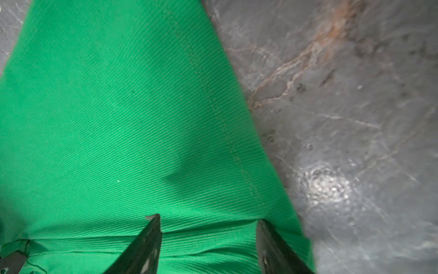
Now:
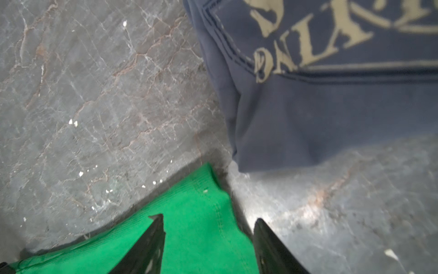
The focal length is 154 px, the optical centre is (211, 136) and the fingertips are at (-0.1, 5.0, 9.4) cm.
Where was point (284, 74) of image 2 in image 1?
out of view
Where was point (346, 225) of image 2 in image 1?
[387, 64]
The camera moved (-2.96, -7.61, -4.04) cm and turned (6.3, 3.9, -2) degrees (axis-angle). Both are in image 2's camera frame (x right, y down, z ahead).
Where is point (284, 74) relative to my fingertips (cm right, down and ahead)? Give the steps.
Match in image 1: out of view, so can't triangulate
Estimated depth ≈ 7.8 cm
Right of the camera ≈ 3.8 cm
Down from the camera ≈ -3.0 cm
Offset = (right, down, depth) - fingertips = (3.8, -3.0, 7.8) - (-0.1, 5.0, 9.4) = (3.9, -8.0, -1.6) cm
Between the fingers? no
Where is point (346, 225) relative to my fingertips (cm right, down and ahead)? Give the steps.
Match in image 1: (387, 64)
Lens distortion: small
Corrected for the turn = (387, 64) rotated by (-6.3, -3.9, 2) degrees = (360, 93)
Disparity in y = 93 - 225 = -132 px
Pixels from centre = 93 - 136 = -43 px
Depth = (focal length × move down - pixels from centre × move ahead) / disparity = (154 × (-7.61) - (-43) × (-4.04)) / (-132) = (-1171.94 - 173.72) / (-132) = -1345.66 / (-132) = 10.2 cm
Right of the camera ≈ 9.0 cm
Down from the camera ≈ 5.5 cm
Offset = (right, down, depth) - fingertips = (9.0, 5.5, 10.2) - (-0.1, 5.0, 9.4) = (9.1, 0.5, 0.8) cm
Between the fingers? no
